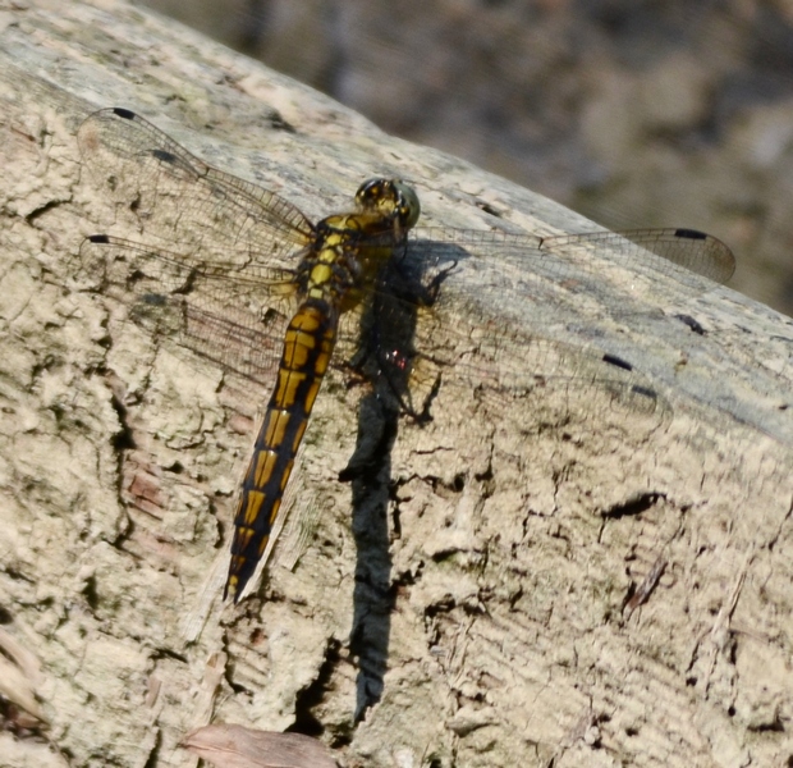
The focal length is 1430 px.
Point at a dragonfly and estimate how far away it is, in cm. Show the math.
Pixel: (337, 297)
Opposite edges: (81, 256), (725, 277)
Span in pixels = sqrt((725 - 81)^2 + (277 - 256)^2) = 644 px
Real span: about 6.4 cm
Distance from the camera = focal length * real span / span in pixels = 1430 * 6.4 / 644 = 14.2 cm
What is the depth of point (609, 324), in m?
0.13
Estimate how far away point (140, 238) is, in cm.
14.2
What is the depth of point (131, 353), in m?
0.14
